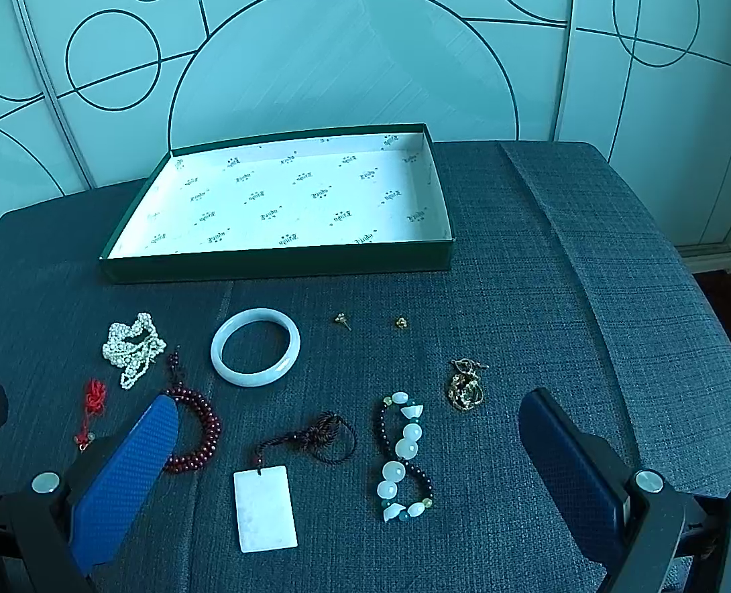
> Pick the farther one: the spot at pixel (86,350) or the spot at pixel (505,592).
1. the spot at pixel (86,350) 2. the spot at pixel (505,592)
1
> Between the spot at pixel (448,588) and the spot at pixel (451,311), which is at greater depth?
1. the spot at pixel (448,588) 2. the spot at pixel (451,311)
2
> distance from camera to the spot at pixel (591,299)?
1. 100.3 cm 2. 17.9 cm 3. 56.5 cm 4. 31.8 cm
4
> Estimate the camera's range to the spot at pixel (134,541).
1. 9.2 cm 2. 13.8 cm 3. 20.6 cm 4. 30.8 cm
3
